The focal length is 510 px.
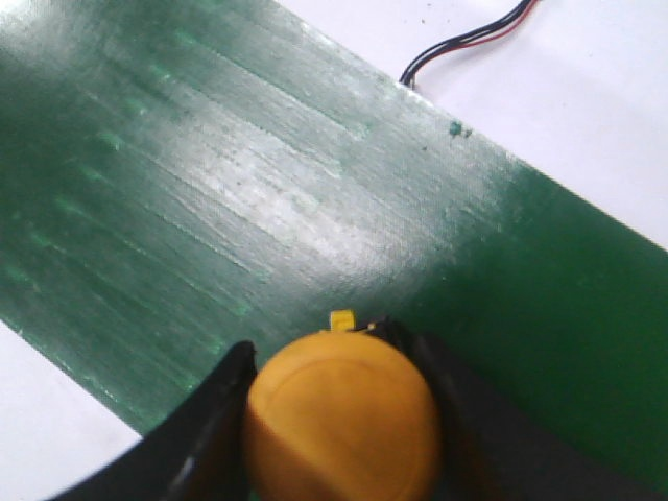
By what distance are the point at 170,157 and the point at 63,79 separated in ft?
0.17

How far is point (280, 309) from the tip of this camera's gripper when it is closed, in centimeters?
6.2

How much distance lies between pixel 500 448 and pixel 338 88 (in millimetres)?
137

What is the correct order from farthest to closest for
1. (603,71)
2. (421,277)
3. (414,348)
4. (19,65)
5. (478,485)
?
(603,71), (19,65), (421,277), (414,348), (478,485)

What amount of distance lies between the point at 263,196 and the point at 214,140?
2.7 cm

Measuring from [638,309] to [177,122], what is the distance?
16.5 cm

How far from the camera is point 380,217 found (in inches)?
6.83

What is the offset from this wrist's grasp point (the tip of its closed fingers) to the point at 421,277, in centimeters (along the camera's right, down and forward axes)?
(2.7, -1.9, 5.4)

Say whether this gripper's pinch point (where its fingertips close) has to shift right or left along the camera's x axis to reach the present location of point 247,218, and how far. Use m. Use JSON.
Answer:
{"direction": "left", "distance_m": 0.032}

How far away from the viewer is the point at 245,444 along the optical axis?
0.08 m

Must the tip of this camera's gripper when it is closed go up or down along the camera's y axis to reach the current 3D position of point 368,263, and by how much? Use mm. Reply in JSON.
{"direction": "up", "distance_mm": 23}

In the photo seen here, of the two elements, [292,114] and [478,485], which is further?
[292,114]

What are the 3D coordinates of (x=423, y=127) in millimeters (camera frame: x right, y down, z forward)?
(31, -38, 175)

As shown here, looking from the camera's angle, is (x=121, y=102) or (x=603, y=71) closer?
(x=121, y=102)

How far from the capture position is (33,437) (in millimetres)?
249

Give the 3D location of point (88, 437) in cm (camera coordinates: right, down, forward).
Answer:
(-11.6, 9.5, 24.7)

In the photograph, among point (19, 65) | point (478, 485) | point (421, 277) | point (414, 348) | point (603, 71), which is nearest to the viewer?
point (478, 485)

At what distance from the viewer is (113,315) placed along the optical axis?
180 mm

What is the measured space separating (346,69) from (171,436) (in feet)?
0.45

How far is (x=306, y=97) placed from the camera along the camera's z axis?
7.10 inches

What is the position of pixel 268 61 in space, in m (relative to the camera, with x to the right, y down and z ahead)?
(-0.022, -0.063, 0.183)

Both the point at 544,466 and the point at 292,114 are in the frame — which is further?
the point at 292,114

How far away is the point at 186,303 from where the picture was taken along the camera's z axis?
0.18 meters

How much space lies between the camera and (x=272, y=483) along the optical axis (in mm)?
85

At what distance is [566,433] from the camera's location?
0.529 ft

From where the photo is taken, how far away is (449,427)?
78mm
